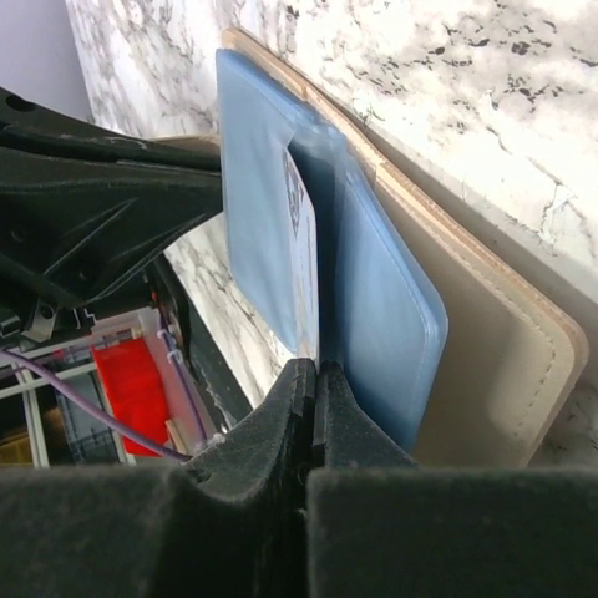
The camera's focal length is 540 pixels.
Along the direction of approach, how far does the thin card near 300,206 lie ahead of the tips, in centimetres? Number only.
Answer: 3.1
